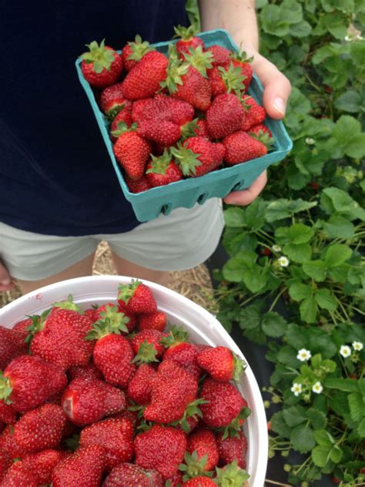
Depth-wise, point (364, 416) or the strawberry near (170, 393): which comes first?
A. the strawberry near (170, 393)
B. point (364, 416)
A
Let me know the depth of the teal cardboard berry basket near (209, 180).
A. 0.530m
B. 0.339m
A
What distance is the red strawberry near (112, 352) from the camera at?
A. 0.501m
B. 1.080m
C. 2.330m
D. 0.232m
A
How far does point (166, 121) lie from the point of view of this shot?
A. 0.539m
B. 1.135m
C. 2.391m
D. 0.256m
A
